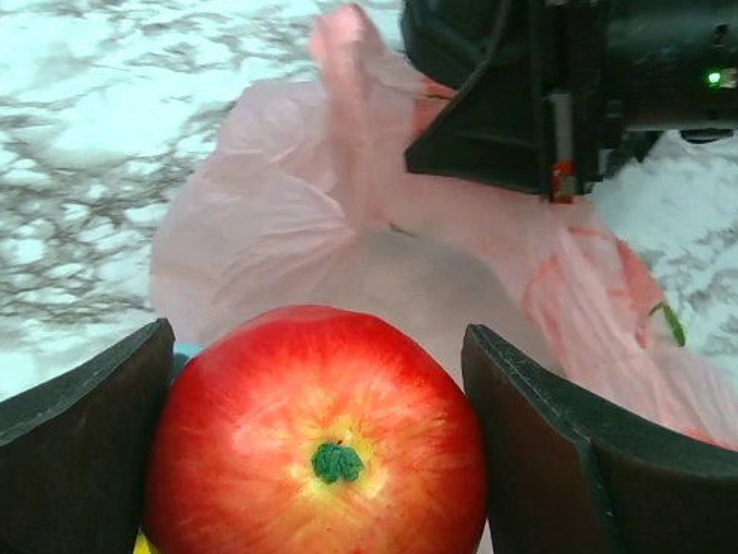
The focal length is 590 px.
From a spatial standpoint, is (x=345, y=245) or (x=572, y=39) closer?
(x=572, y=39)

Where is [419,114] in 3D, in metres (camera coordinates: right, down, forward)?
(0.025, -0.082, 0.296)

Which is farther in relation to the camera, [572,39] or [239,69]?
[239,69]

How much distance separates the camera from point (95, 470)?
0.326 ft

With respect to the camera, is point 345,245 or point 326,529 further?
point 345,245

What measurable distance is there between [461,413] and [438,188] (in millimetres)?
181

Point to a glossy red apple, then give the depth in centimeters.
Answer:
(318, 461), 10.4 centimeters

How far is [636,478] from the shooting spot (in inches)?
2.53

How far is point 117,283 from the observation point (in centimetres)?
41.4

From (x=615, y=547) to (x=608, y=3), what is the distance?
0.661ft

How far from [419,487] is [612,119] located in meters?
0.178

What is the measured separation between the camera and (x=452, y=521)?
10.9cm

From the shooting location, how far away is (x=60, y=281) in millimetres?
405

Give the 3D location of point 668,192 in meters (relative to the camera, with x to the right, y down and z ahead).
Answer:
(0.298, -0.084, 0.594)

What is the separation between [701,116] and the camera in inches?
8.56

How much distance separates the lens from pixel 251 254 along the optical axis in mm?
271

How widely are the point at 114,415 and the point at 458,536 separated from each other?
68mm

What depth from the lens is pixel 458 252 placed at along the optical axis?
283mm
